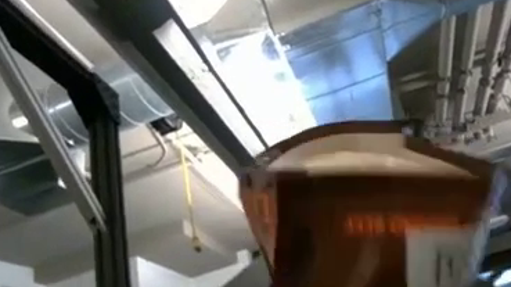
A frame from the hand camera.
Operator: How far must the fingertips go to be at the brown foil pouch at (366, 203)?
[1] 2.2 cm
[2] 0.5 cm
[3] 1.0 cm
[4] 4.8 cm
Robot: 4
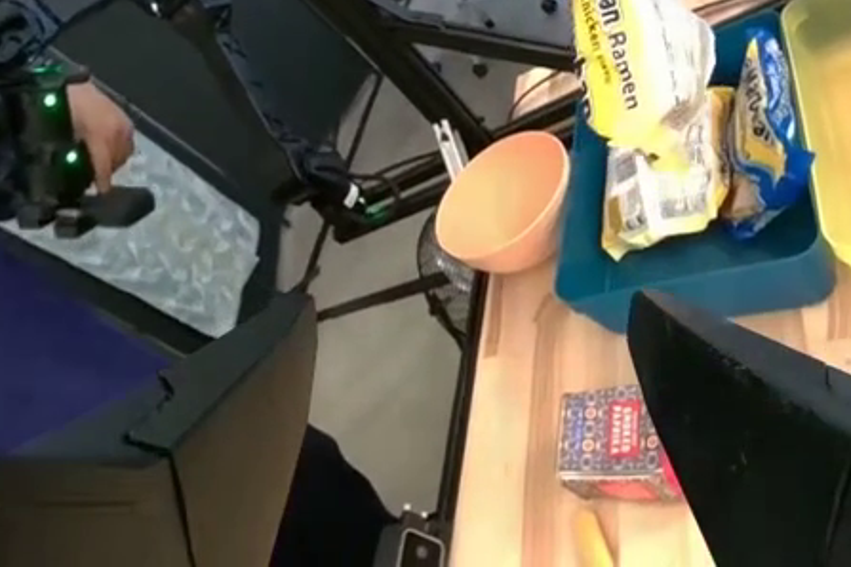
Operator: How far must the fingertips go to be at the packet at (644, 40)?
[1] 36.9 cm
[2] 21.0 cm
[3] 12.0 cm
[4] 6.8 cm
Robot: 2
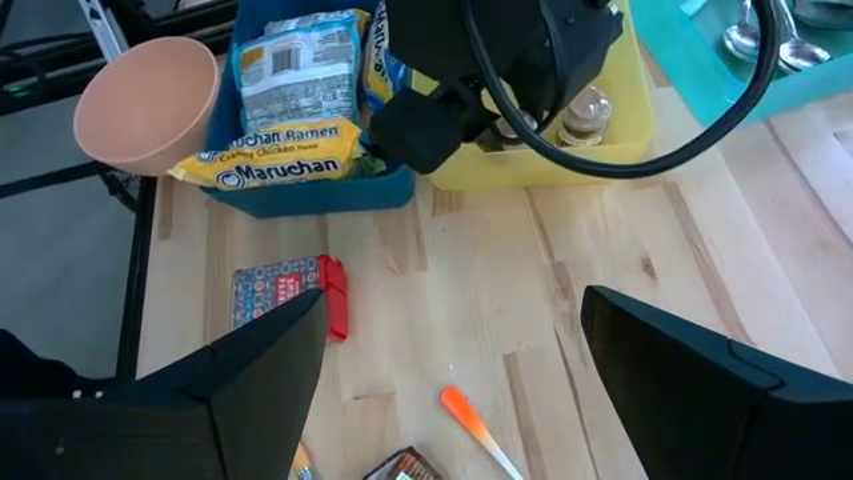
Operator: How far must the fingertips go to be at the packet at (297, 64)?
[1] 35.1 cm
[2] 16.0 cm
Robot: 1
